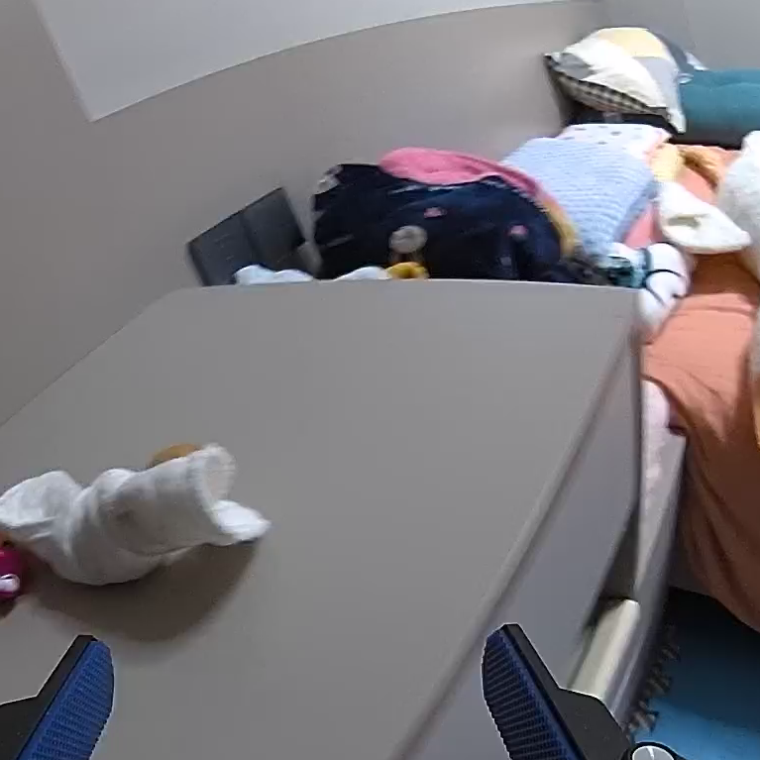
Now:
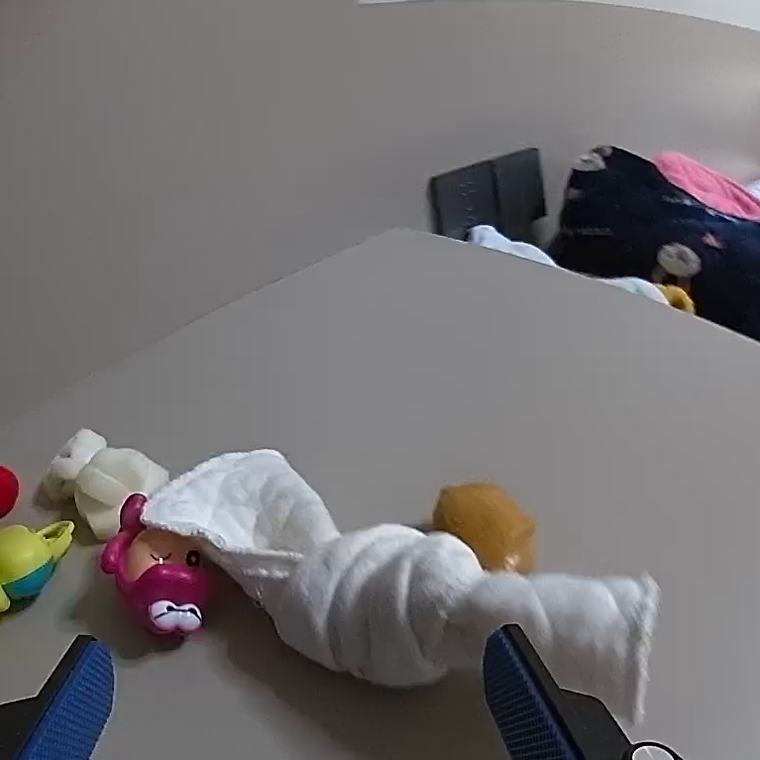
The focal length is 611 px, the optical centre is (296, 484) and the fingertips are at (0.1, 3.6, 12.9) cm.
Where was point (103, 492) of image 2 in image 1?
out of view
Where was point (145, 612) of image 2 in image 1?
out of view
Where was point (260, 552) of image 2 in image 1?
[33, 522]
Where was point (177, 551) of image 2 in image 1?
out of view
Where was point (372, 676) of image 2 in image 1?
[108, 577]
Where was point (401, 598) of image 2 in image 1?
[94, 512]
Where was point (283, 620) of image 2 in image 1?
[55, 562]
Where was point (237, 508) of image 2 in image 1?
[32, 510]
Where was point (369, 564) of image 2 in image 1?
[82, 501]
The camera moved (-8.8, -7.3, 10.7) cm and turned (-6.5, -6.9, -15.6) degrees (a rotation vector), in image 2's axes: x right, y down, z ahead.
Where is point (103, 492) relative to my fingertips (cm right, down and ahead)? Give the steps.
Same point in image 1: out of view, so can't triangulate
Depth ≈ 28.8 cm
Right of the camera ≈ -9.4 cm
Down from the camera ≈ 0.4 cm
Offset = (right, down, depth) - fingertips = (-9.4, 0.4, 28.8) - (0.1, 3.6, 12.9) = (-9.5, -3.2, 15.9) cm
Between the fingers? no
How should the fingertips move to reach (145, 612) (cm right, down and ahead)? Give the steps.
Same point in image 1: out of view, so can't triangulate
Depth ≈ 22.3 cm
Right of the camera ≈ -5.7 cm
Down from the camera ≈ 4.9 cm
Offset = (right, down, depth) - fingertips = (-5.7, 4.9, 22.3) - (0.1, 3.6, 12.9) = (-5.8, 1.3, 9.4) cm
Between the fingers? no
